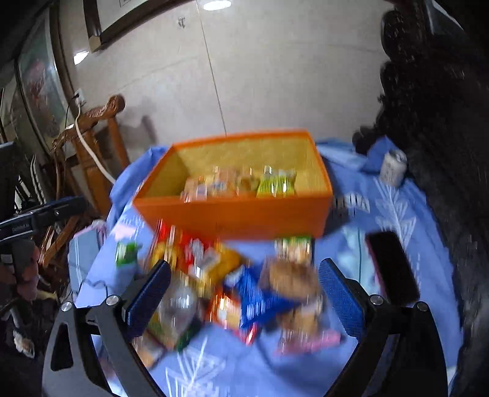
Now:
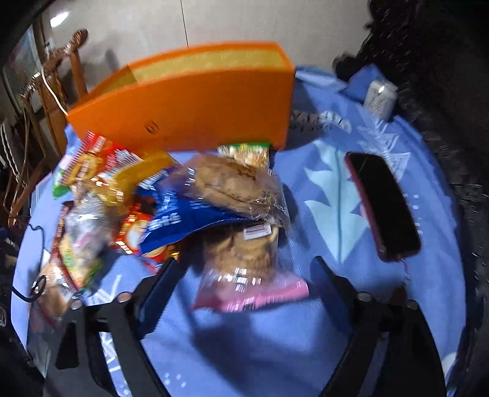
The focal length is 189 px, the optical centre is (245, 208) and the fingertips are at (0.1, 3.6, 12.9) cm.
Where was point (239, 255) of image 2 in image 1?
[300, 323]
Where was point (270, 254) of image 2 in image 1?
[318, 321]
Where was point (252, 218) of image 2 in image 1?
[307, 302]
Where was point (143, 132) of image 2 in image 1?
[211, 228]
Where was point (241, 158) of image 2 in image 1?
[292, 251]
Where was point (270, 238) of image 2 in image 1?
[317, 311]
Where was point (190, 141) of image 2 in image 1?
[249, 236]
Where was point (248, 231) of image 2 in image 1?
[304, 308]
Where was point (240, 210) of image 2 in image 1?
[301, 299]
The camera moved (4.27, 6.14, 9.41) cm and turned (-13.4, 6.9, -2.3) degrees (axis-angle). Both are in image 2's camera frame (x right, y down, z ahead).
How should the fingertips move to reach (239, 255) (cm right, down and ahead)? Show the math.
In image 1: (300, 323)
Lens distortion: too large to triangulate
Depth by eye ~ 14.2 cm
Right of the camera ~ -0.5 cm
Down from the camera ~ 3.7 cm
Offset = (right, down, depth) - fingertips = (-0.5, 3.7, 14.2) - (0.1, 3.6, 12.9) = (-0.6, 0.1, 1.3) cm
Would closing now pinch that exact spot? maybe
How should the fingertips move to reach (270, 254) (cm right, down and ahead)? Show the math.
In image 1: (318, 321)
Lens distortion: too large to triangulate
Depth by eye ~ 14.0 cm
Right of the camera ~ 1.9 cm
Down from the camera ~ 3.6 cm
Offset = (right, down, depth) - fingertips = (1.9, 3.6, 14.0) - (0.1, 3.6, 12.9) = (1.8, 0.0, 1.1) cm
Would closing now pinch that exact spot? maybe
